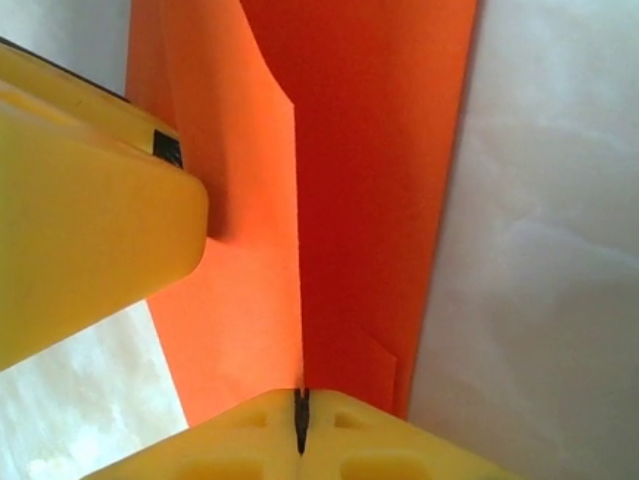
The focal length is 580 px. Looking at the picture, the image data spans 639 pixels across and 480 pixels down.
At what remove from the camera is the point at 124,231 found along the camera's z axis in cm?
8.0

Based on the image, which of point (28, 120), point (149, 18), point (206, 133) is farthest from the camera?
point (149, 18)

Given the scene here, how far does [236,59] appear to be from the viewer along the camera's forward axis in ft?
0.35

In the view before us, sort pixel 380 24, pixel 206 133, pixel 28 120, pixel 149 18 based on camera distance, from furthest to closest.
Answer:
pixel 149 18
pixel 206 133
pixel 380 24
pixel 28 120

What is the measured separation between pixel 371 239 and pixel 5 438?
8.33 inches

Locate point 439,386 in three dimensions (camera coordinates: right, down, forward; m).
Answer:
(0.019, 0.023, 0.095)

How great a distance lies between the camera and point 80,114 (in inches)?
4.65

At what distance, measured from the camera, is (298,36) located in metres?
0.10

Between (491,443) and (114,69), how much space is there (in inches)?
4.98

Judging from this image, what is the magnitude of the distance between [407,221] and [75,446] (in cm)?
15.3

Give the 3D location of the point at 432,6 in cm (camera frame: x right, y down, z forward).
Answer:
(1.7, -3.5, 8.6)

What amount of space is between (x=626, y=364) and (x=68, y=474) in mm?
185

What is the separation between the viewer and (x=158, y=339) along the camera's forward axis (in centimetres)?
14.7

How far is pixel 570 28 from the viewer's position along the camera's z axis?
0.245 feet

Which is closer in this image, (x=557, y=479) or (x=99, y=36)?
(x=557, y=479)

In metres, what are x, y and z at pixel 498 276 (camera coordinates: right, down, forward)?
(0.026, 0.005, 0.086)

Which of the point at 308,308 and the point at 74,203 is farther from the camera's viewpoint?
the point at 308,308

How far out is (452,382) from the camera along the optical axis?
9.3 cm

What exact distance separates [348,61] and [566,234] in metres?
0.04

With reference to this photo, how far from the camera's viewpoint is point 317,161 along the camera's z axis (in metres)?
0.10

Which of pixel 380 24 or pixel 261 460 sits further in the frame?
pixel 380 24

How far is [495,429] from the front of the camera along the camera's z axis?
89 millimetres

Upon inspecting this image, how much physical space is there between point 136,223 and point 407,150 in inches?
1.70
